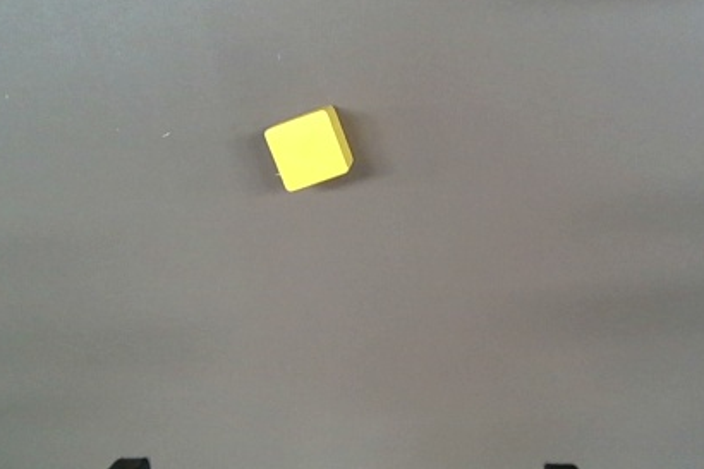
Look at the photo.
(1) How wide should I open the fingers to get around the yellow block in cm?
Solution: To fit around the yellow block, the fingers should spread 5.7 cm.
(2) Depth estimate for the yellow block, please. [cm]
Solution: The camera sees the yellow block at a depth of 49.0 cm.
